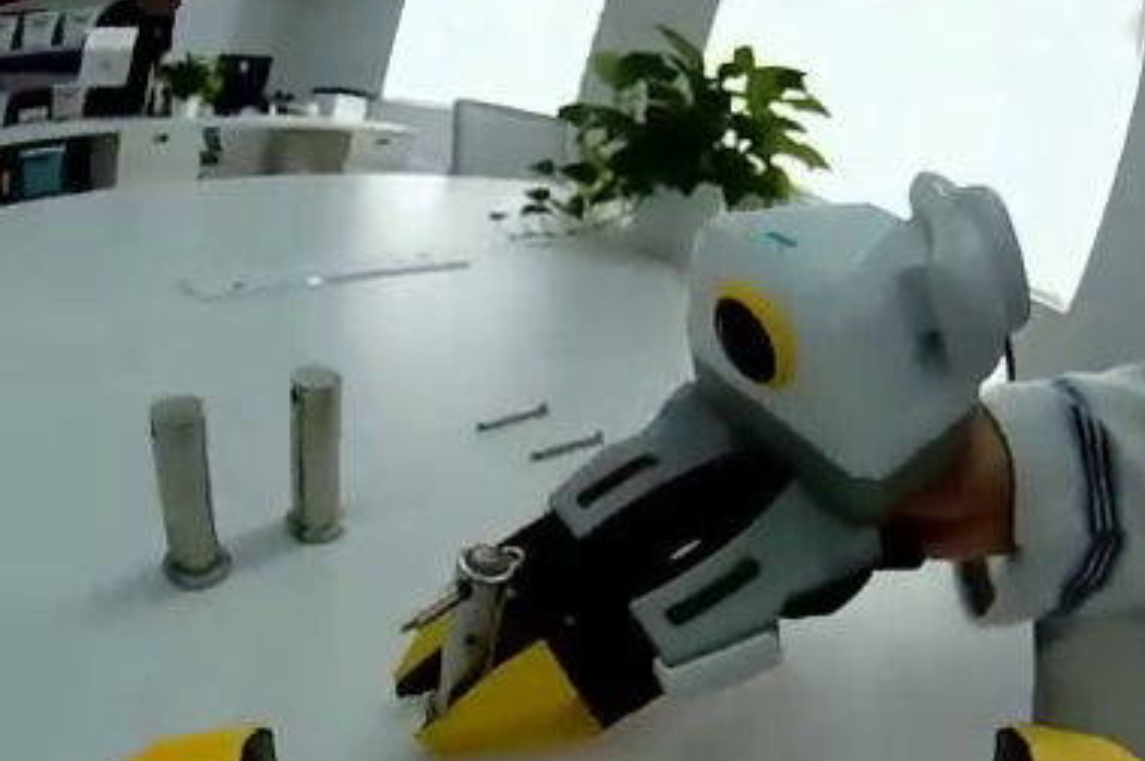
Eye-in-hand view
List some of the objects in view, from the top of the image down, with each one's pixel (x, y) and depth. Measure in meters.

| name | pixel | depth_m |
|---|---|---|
| green potted plant | [191, 83] | 2.219 |
| green potted plant | [678, 140] | 0.870 |

